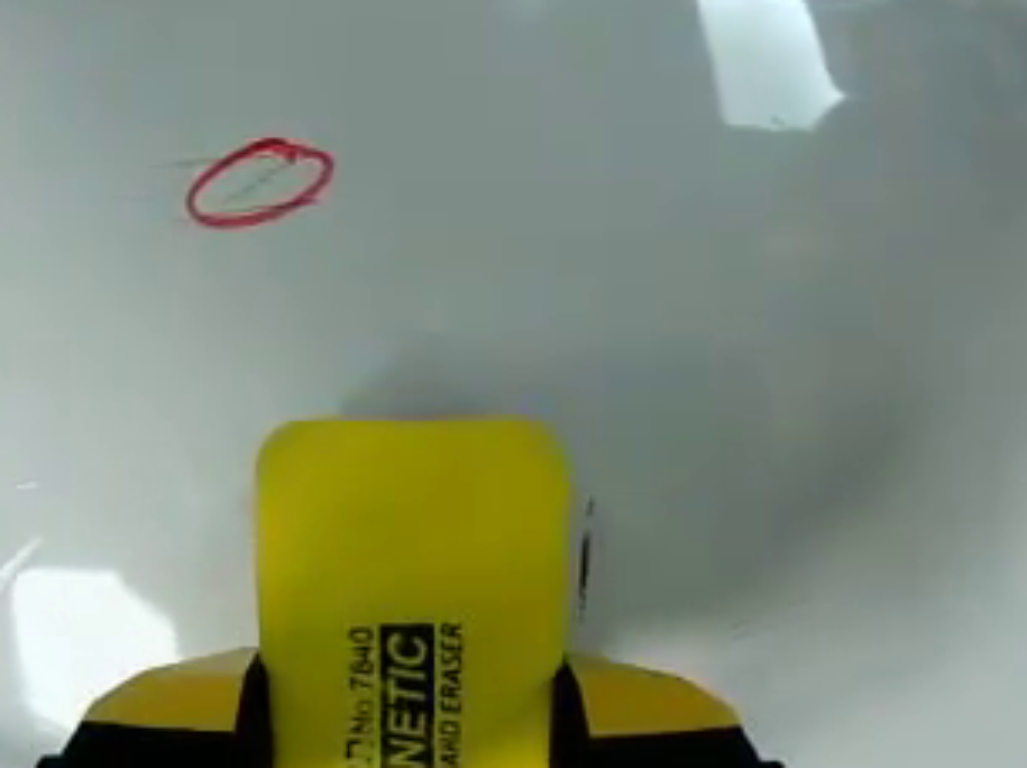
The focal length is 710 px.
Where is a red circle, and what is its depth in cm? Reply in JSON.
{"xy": [260, 183], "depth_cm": 14.8}
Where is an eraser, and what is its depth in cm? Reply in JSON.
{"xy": [415, 678], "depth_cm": 9.6}
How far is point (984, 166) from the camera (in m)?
0.147
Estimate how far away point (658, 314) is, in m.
0.144
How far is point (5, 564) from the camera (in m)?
0.138
